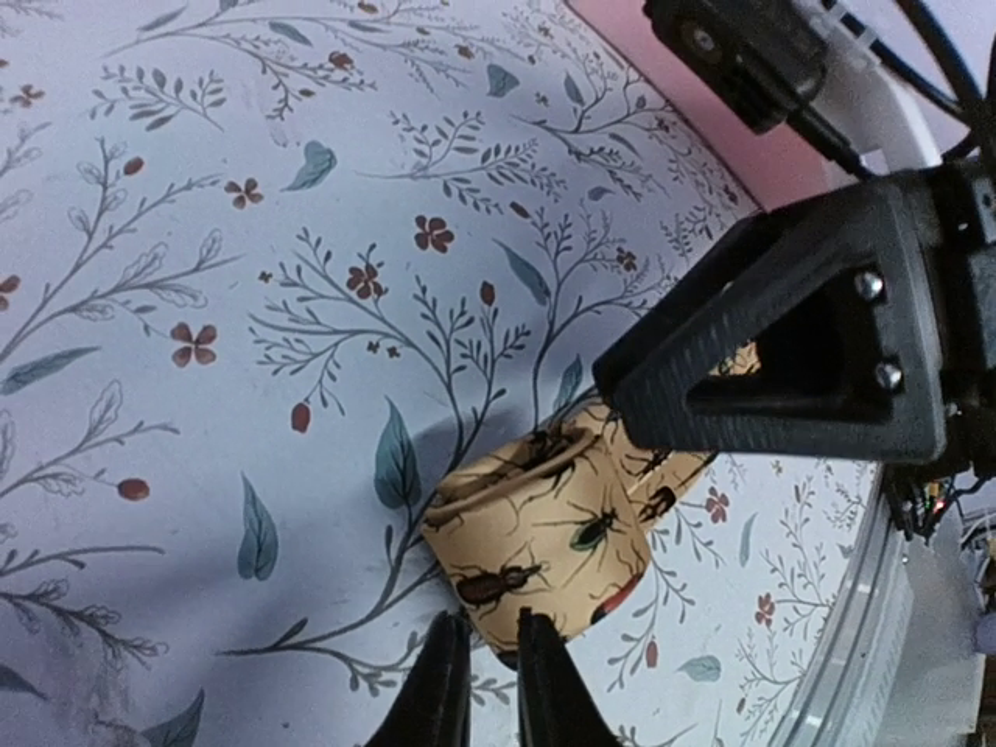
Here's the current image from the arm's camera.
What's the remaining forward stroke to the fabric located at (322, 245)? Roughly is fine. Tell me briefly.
Approx. 10cm.
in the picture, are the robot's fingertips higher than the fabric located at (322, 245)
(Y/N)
N.
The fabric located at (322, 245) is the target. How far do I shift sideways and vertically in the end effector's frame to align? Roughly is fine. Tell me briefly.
Shift 6cm to the left and 5cm up.
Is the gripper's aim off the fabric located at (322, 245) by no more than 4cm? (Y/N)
N
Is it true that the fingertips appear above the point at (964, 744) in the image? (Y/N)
Y.
